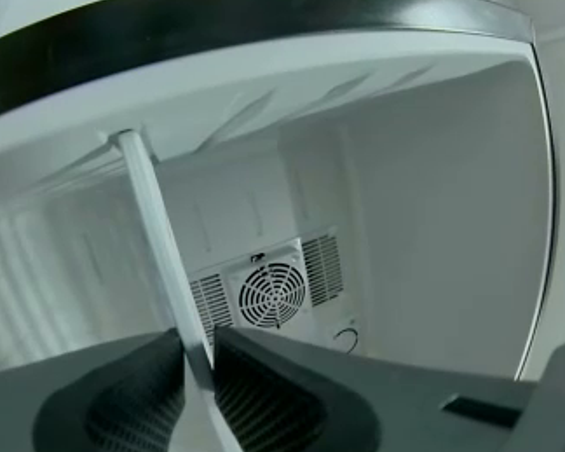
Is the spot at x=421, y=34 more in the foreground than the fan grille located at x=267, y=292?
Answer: Yes.
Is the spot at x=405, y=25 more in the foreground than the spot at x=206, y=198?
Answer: Yes.
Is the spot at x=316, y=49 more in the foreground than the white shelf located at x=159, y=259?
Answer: Yes.
